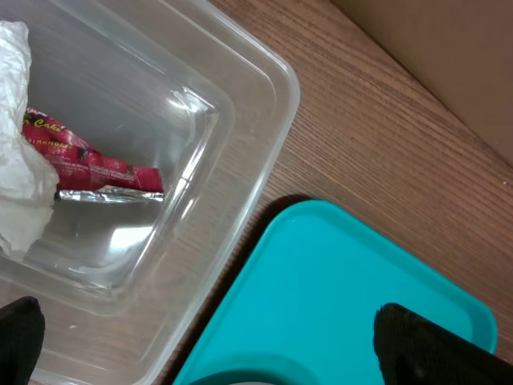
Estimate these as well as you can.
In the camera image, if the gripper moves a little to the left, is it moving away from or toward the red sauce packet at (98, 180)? toward
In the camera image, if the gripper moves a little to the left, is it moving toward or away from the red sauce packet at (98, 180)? toward
